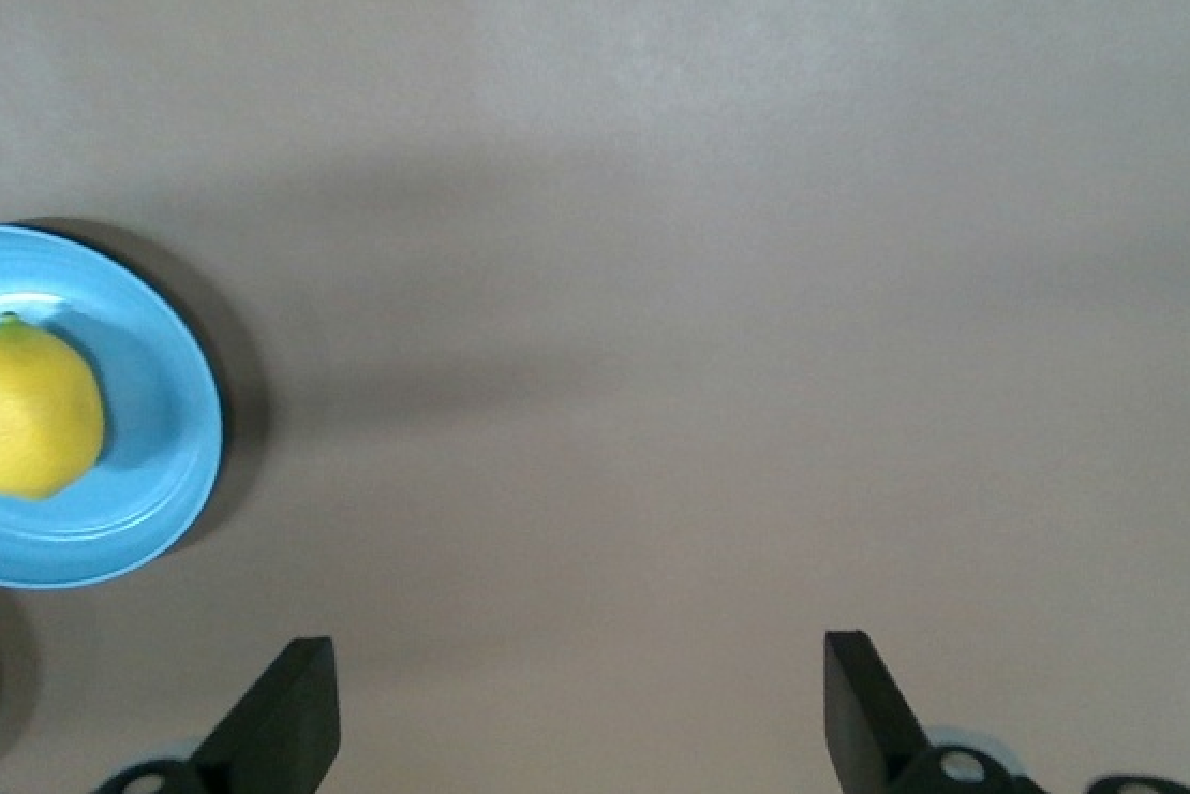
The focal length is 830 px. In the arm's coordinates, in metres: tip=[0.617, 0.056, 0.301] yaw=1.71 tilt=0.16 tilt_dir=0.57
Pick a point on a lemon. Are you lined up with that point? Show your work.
Lemon: pixel (26, 410)
Spot straight below the gripper: (574, 305)
Offset right in the picture ≈ -0.259 m
Offset up in the picture ≈ -0.029 m
Picture right, in the arm's axes = (cos(yaw), sin(yaw)) = (cos(1.71), sin(1.71)) = (-0.139, 0.990)
Picture up, in the arm's axes = (-sin(yaw), cos(yaw)) = (-0.990, -0.139)
Move = offset right × picture right + offset up × picture up = -0.259 × (-0.139, 0.990) + (-0.029) × (-0.990, -0.139) = (0.065, -0.252) m
Goal = tip + move = (0.617, 0.056) + (0.065, -0.252) = (0.682, -0.196) m
Length of the move = √(0.065² + (-0.252)²) = 0.260 m
Lined up (within 0.02 m)? 0.260 ≥ 0.02, so no
